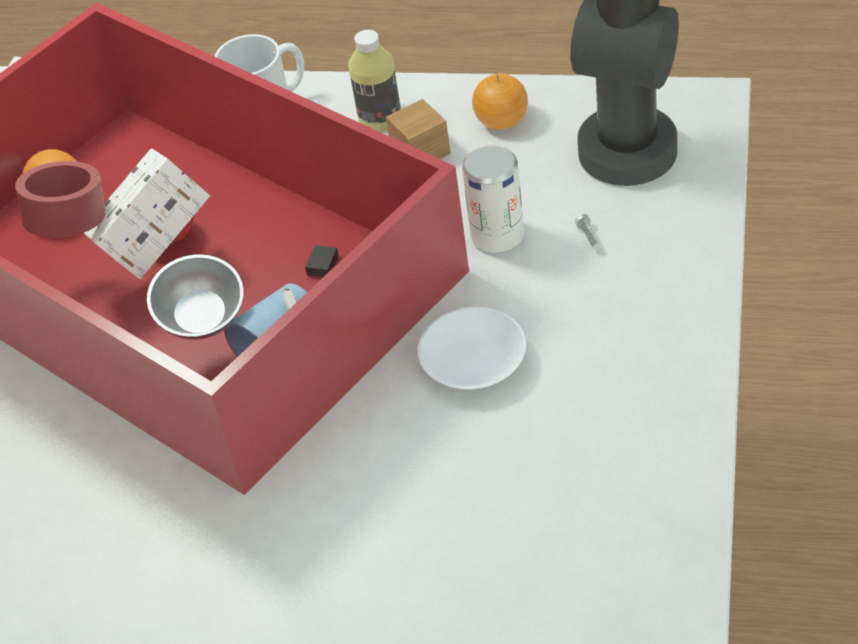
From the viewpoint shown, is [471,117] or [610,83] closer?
[610,83]

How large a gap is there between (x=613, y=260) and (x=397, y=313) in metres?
0.277

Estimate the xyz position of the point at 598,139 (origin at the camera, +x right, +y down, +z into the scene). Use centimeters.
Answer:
(21.2, -22.8, 199.6)

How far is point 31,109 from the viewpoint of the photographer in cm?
205.2

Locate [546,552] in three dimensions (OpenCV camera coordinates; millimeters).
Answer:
(121, 236, 1634)

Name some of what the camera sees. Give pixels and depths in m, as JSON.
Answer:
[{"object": "block", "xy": [321, 260], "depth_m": 1.930}, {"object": "bowl", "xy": [195, 297], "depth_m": 1.824}]

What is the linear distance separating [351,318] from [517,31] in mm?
1788

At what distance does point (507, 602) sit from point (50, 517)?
514 millimetres

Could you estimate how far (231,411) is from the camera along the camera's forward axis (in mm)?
1640

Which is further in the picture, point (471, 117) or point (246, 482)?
point (471, 117)

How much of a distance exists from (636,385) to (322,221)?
47.4 cm

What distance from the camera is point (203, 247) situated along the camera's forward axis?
1991 millimetres

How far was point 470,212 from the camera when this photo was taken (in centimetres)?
189.7

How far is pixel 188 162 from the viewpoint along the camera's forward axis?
2103 millimetres

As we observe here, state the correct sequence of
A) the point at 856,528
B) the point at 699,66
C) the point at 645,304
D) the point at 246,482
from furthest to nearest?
the point at 699,66
the point at 856,528
the point at 645,304
the point at 246,482

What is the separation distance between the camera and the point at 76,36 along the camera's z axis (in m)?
2.062

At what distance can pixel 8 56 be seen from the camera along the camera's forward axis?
354.6 centimetres

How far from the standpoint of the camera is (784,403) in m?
2.654
